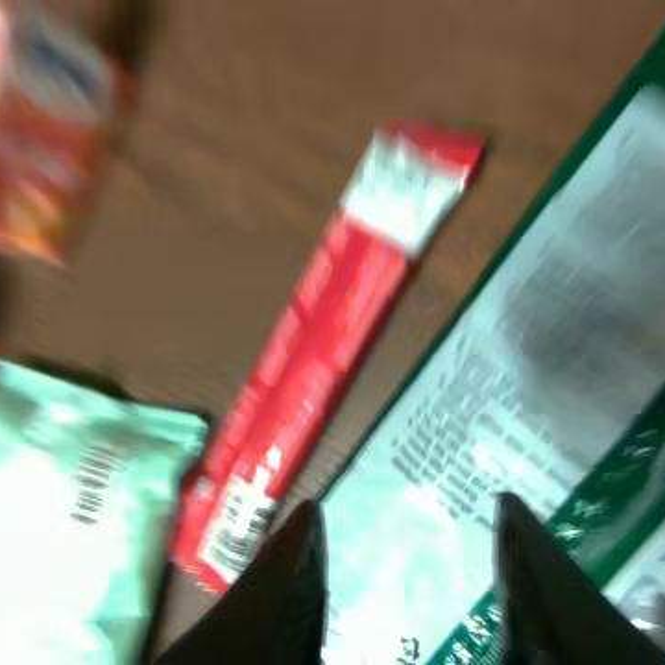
- How much length does the red stick pack have? A rough figure will do.
- Around 0.16 metres
- Please report the distance between the lens and the green-and-white packet. A rough figure will do.
- Around 0.15 metres
- How far is the teal pouch from where the picture was taken? A rough figure will do.
- Around 0.19 metres
